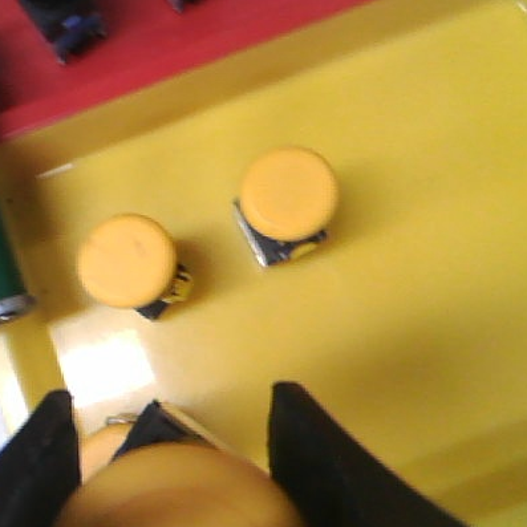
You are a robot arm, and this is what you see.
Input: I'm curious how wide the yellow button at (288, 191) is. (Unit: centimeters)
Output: around 3.7 centimetres
